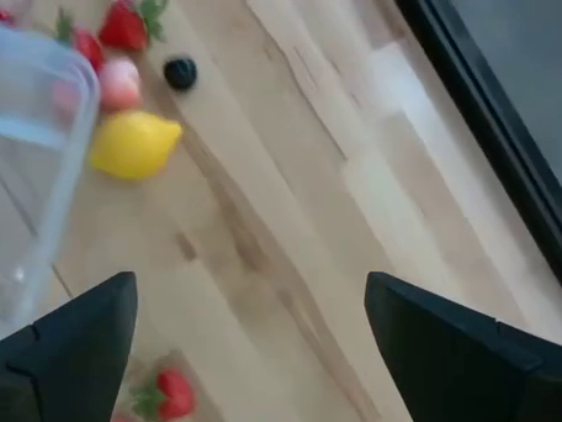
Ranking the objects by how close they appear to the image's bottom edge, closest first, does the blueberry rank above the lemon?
No
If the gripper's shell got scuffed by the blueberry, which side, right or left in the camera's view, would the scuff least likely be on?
Right
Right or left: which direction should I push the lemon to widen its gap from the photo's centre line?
Left
